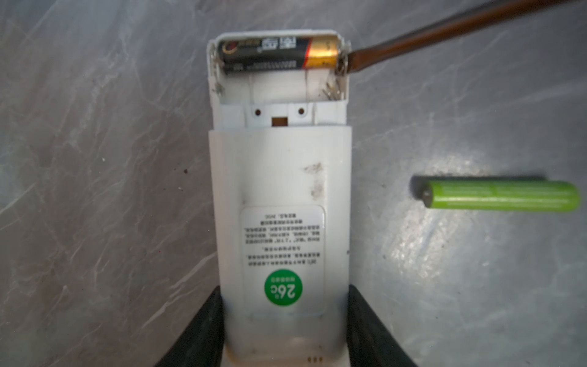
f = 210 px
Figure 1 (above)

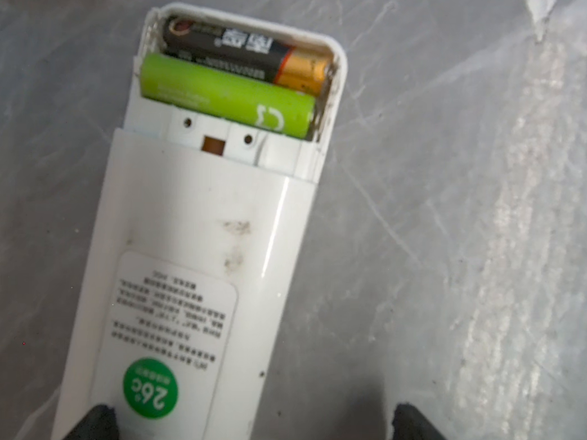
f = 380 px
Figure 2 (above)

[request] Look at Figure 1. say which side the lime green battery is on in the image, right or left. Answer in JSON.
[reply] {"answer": "right"}
